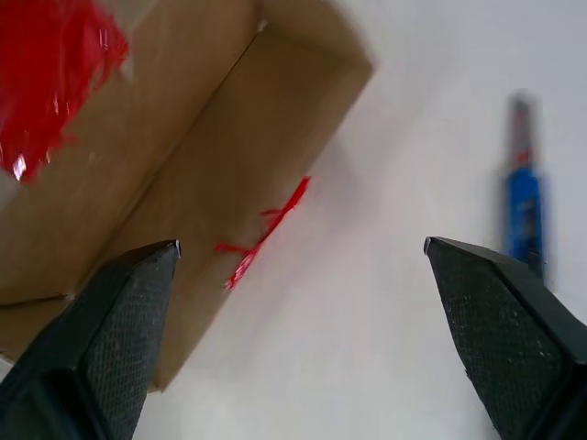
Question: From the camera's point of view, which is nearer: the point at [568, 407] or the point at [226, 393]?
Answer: The point at [568, 407], it seems.

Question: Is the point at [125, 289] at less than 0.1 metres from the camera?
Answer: yep

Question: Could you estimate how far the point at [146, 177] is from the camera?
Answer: 0.16 metres from the camera.

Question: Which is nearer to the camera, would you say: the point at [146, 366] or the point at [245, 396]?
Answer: Pretty sure it's the point at [146, 366].

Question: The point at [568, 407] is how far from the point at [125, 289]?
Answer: My estimate is 0.08 metres.

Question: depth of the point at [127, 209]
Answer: Looks like 0.16 metres.

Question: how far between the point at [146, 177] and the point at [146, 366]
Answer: About 0.10 metres, straight-line.

